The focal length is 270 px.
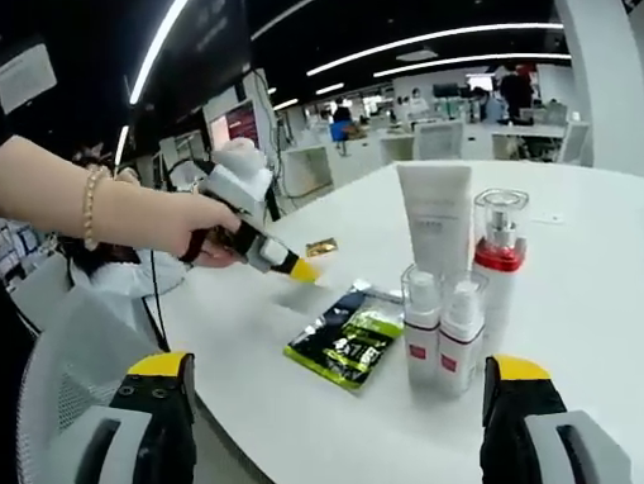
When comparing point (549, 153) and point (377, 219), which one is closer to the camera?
point (377, 219)

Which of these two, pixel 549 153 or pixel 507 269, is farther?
pixel 549 153

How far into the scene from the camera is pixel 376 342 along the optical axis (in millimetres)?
274

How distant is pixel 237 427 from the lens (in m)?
0.210

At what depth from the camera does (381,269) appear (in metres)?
0.419

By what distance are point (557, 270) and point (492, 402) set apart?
352 mm

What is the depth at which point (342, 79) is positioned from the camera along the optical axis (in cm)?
486.8

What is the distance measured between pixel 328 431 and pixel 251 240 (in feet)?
0.685

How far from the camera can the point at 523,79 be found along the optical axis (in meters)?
2.697

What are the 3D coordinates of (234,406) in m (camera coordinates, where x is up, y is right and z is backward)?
(-0.177, -0.095, -0.238)

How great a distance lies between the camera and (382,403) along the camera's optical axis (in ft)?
0.686

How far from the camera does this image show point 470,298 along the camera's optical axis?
0.493 feet

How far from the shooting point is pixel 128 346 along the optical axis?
26.5 centimetres

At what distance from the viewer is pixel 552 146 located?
192.6 cm

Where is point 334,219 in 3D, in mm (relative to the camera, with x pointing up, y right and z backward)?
(56, 32, -679)

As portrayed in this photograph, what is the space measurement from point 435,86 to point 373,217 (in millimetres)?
5371

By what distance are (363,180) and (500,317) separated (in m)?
0.899

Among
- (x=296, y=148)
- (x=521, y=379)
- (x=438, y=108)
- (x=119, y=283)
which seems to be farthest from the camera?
(x=438, y=108)

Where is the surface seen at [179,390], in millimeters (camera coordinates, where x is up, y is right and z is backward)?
(-53, -51, -73)

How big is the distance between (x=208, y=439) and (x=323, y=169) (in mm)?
3961

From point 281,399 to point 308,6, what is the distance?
4.155 meters

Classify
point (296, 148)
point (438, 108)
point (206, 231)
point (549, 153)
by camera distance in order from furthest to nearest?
point (438, 108), point (296, 148), point (549, 153), point (206, 231)

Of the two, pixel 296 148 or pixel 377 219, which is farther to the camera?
pixel 296 148
